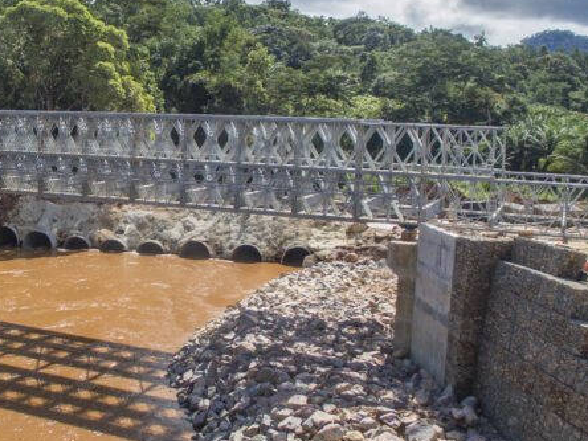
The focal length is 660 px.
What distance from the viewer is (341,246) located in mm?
28838

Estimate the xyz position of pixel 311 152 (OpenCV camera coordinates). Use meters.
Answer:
(0.36, -1.77, 17.59)

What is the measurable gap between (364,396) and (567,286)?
4348 mm

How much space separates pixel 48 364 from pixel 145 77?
1091 inches

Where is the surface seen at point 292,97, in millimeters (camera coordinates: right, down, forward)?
(-406, -9126, 49641)

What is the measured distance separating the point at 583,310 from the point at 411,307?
4817 millimetres

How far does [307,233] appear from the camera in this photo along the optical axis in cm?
3074

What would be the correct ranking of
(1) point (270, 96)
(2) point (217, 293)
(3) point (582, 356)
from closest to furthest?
(3) point (582, 356)
(2) point (217, 293)
(1) point (270, 96)

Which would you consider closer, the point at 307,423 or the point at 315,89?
the point at 307,423

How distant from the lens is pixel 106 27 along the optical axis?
36.4 m

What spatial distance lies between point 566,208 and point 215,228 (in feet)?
50.2

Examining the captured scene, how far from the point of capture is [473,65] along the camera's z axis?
199 feet

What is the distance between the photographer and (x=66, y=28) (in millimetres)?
34820

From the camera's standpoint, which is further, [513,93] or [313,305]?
[513,93]

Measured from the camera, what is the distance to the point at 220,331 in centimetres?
1763

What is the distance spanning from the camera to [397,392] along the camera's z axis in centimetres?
1395

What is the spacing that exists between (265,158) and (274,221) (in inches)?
551

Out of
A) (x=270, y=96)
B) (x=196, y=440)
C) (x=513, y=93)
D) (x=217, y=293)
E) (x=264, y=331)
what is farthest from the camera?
(x=513, y=93)

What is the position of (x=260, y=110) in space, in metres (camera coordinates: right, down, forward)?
(-2.60, -7.79, 47.08)

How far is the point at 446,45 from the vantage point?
6158 centimetres

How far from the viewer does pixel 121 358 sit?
17920 millimetres

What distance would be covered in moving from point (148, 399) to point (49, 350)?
4.47 metres

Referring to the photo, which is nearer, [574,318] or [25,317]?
[574,318]
